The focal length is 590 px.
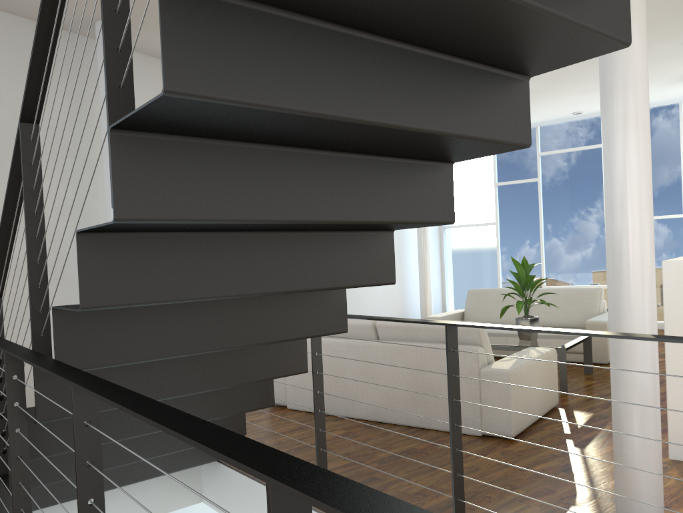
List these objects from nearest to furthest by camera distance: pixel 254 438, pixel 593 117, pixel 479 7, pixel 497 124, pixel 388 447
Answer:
pixel 479 7, pixel 497 124, pixel 388 447, pixel 254 438, pixel 593 117

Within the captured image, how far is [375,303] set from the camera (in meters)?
6.52

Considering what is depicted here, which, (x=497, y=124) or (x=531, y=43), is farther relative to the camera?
(x=497, y=124)

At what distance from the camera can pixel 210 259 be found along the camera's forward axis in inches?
56.3

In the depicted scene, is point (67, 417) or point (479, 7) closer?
point (479, 7)

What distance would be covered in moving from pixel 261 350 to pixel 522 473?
121cm

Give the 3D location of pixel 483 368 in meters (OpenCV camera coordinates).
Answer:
(0.70, 0.48, 2.93)

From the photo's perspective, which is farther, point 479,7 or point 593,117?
point 593,117

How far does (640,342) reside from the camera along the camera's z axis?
1.93m

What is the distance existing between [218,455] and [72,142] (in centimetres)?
354

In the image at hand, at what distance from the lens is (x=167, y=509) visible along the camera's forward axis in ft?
9.40

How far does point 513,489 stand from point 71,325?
5.62 feet

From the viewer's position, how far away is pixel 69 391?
168 centimetres

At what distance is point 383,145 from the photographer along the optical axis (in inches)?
52.1

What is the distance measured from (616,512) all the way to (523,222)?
5.60 meters

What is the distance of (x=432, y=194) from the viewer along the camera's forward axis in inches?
61.8

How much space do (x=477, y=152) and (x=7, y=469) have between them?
206 centimetres

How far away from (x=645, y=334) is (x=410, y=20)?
2.84 ft

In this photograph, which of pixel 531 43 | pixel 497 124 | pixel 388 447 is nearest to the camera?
pixel 531 43

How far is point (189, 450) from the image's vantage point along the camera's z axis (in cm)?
269

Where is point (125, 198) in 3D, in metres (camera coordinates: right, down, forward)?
(-0.39, -0.13, 1.06)

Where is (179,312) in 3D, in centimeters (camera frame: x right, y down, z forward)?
(-45, 11, 163)

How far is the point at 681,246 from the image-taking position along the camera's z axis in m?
6.33
